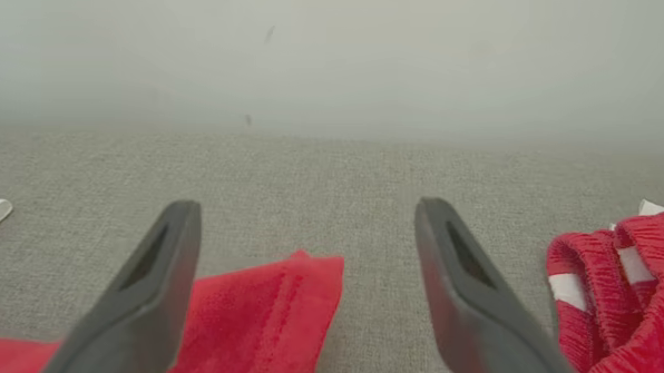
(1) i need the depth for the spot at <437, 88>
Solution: 46.1 cm
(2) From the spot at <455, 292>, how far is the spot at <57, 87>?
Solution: 48.6 cm
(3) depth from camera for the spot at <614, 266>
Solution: 22.4 cm
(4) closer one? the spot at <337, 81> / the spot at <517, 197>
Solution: The spot at <517, 197>
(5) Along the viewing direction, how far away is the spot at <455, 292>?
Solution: 8.5 cm
